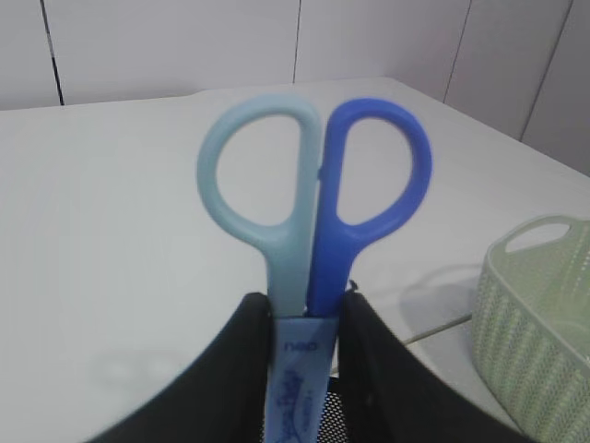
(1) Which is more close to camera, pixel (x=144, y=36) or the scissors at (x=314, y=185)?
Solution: scissors at (x=314, y=185)
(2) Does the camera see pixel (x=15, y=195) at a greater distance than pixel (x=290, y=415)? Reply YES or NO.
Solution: YES
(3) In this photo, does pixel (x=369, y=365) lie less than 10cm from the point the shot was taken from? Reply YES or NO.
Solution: YES
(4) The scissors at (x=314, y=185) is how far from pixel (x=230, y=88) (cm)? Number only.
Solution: 74.7
